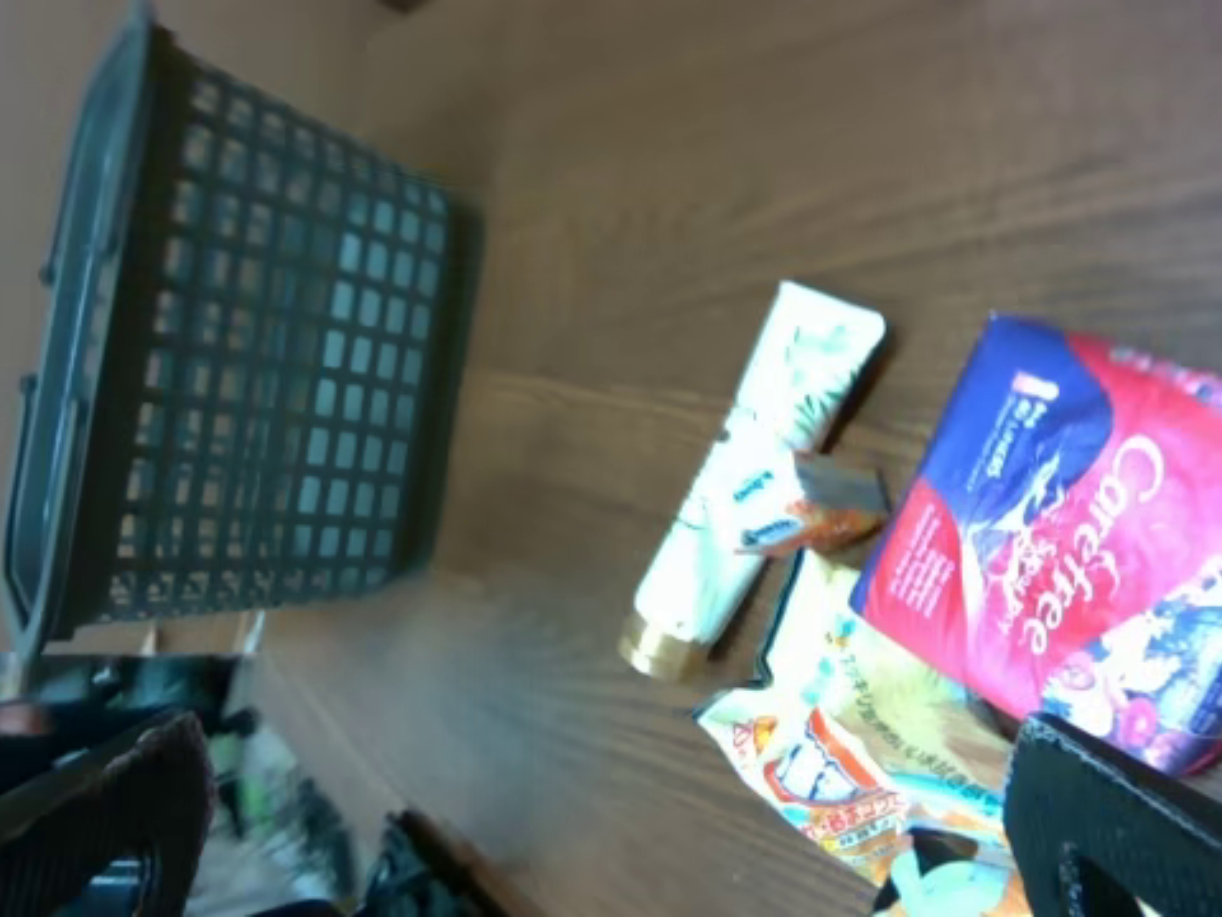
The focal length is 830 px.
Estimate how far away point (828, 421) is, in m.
0.396
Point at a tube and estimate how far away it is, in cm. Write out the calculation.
Pixel: (823, 332)
Endpoints: (660, 675), (836, 299)
Size in the image = √((836 - 660)² + (675 - 299)²) = 415 px
Real size ≈ 20.8 cm
Distance from the camera = focal length × real size / size in the image = 830 × 20.8 / 415 = 41.6 cm
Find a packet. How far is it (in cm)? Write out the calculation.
Pixel: (1129, 510)
Endpoints: (1027, 713), (1196, 374)
Size in the image = √((1196 - 1027)² + (713 - 374)²) = 379 px
Real size ≈ 12.2 cm
Distance from the camera = focal length × real size / size in the image = 830 × 12.2 / 379 = 26.7 cm
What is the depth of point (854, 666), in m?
0.336
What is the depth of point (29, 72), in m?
0.792
